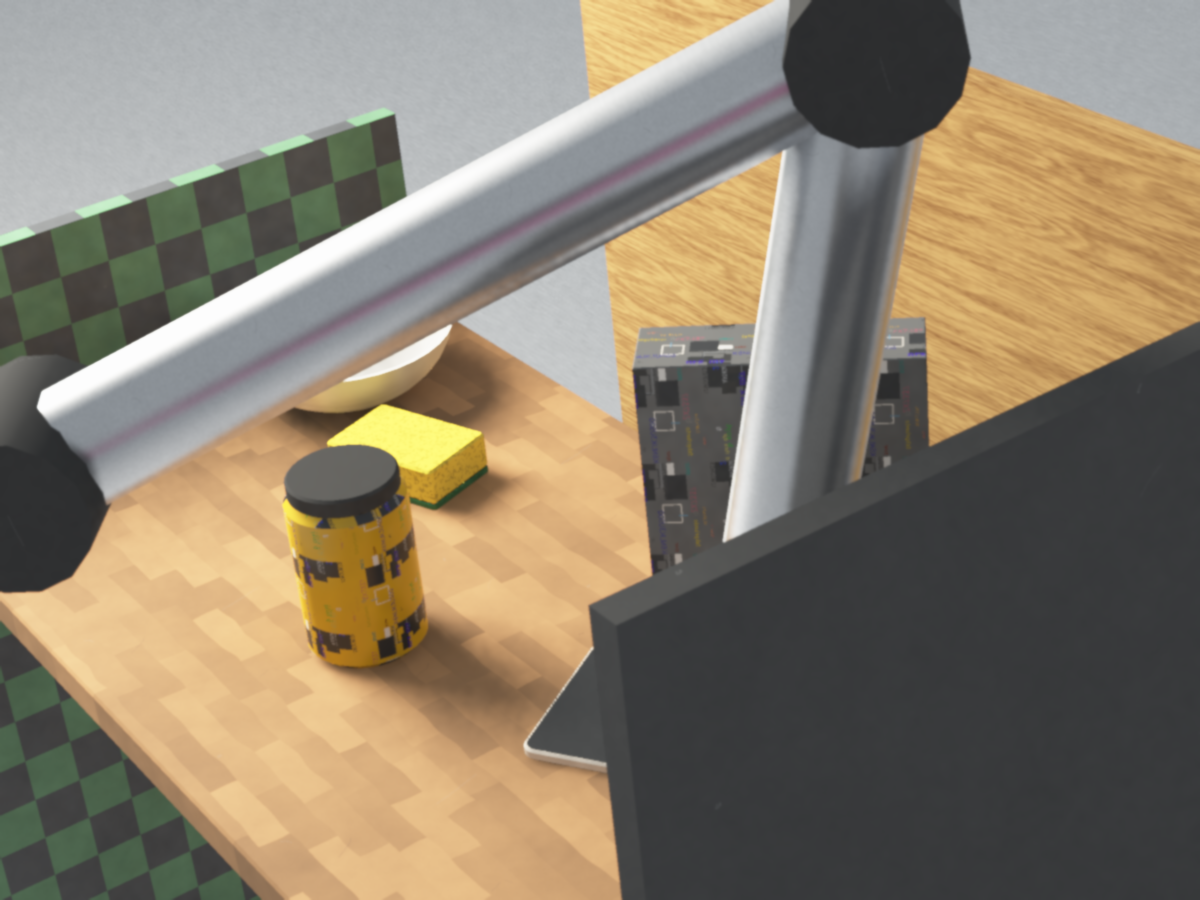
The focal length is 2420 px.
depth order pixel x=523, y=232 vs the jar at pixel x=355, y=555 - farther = jar at pixel x=355, y=555
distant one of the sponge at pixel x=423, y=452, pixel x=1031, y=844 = sponge at pixel x=423, y=452
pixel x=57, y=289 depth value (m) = 2.1
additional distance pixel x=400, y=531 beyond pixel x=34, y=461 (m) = 0.5
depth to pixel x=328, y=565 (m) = 1.7
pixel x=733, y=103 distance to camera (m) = 1.1
